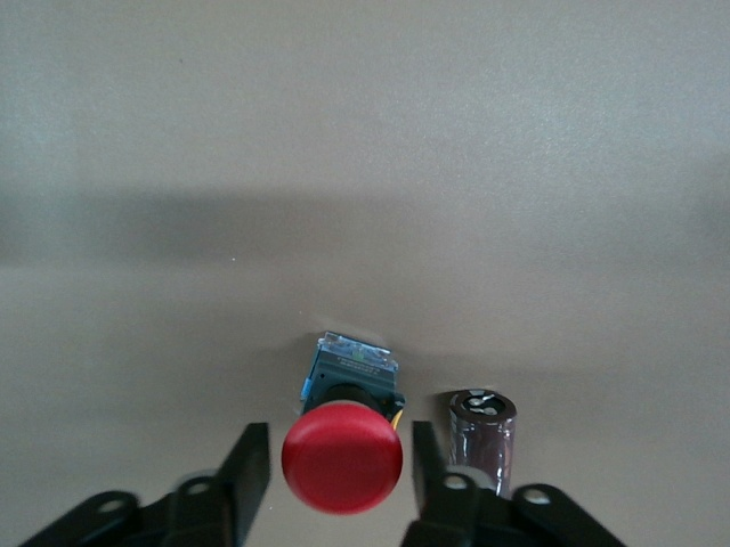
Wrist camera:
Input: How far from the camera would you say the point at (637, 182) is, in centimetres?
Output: 19.0 centimetres
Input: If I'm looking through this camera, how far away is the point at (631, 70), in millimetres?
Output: 180 millimetres
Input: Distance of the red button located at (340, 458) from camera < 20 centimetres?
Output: Yes
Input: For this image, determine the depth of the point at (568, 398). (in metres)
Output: 0.213 metres
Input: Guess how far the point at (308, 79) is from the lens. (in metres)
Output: 0.180 metres
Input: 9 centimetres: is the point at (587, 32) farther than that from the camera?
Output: Yes
